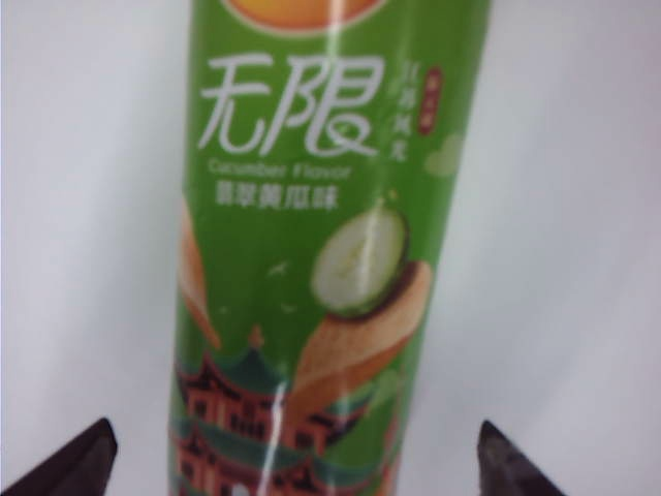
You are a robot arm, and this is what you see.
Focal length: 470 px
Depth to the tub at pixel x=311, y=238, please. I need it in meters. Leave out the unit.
0.093
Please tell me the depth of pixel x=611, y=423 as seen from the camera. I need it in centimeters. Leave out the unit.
17.9
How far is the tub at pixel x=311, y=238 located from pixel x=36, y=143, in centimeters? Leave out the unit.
12.9
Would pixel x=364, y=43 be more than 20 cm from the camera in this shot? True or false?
false
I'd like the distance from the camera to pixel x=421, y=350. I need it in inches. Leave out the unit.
6.9
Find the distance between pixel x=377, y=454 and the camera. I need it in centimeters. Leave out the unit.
11.3
